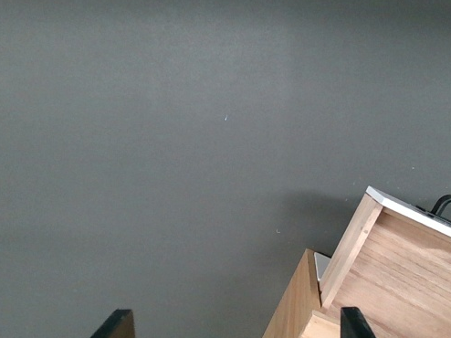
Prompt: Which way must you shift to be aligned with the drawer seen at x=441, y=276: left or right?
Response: right

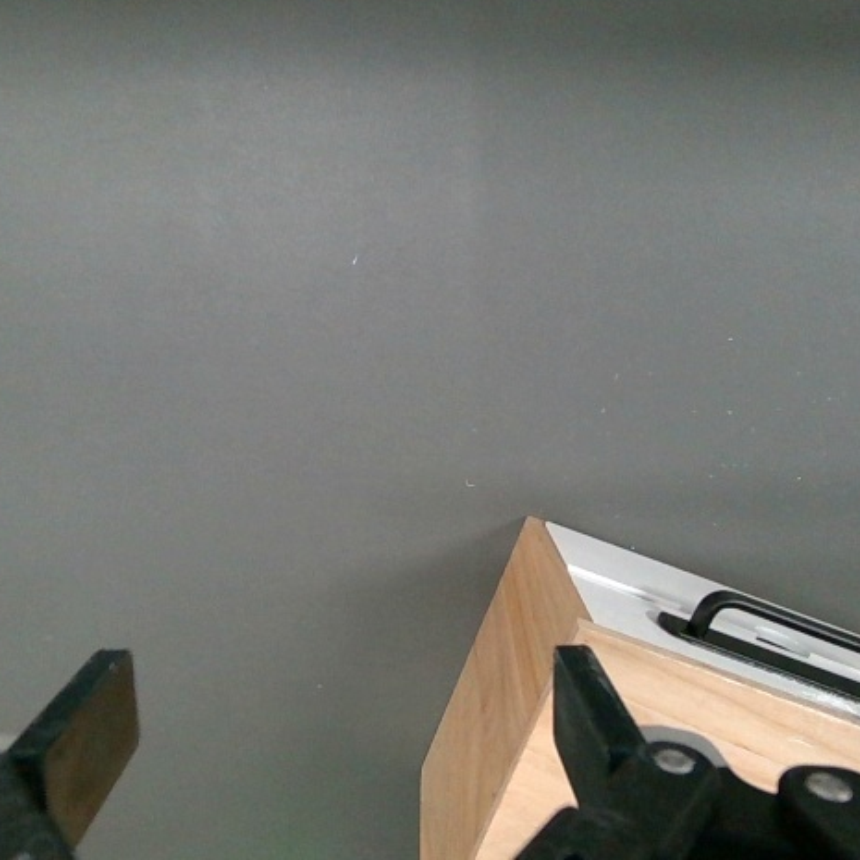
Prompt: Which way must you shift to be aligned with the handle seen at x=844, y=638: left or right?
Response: right

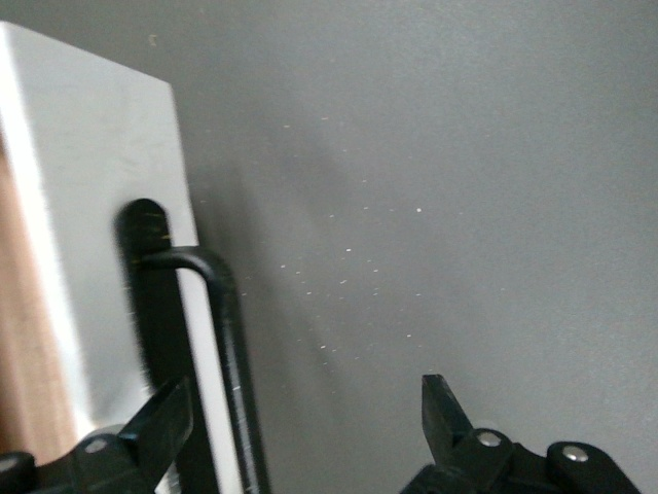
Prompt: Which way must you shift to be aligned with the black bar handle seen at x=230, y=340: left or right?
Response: left

